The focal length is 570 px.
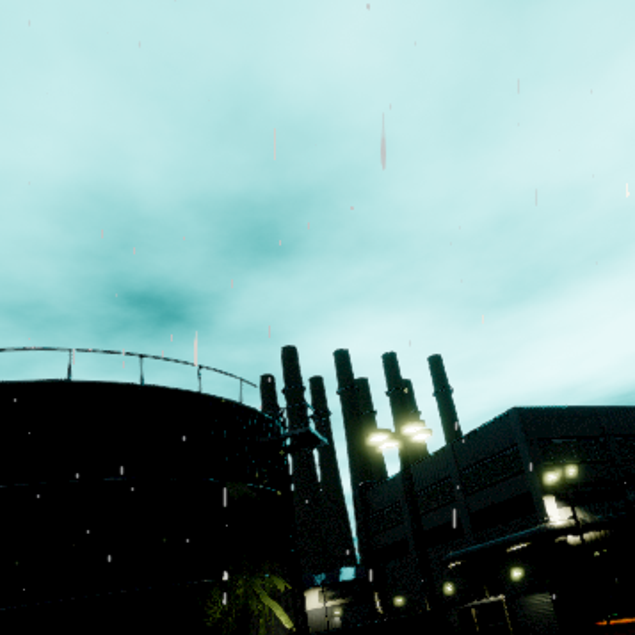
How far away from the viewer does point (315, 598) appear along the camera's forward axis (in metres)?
71.7

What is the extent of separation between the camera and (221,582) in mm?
17566

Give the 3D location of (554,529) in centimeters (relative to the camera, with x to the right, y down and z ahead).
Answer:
(1439, 1295, 3213)

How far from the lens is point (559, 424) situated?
38221mm

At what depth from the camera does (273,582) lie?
766 inches

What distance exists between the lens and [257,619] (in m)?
18.2

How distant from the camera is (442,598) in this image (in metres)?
43.5

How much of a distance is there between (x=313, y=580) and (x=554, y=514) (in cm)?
5151

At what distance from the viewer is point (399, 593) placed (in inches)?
1911

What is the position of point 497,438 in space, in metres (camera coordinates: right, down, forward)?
(12.98, 8.83, 38.90)

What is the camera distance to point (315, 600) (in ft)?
235

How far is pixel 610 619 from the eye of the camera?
30014 millimetres

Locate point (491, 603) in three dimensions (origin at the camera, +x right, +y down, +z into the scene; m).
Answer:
(8.44, 13.88, 25.65)
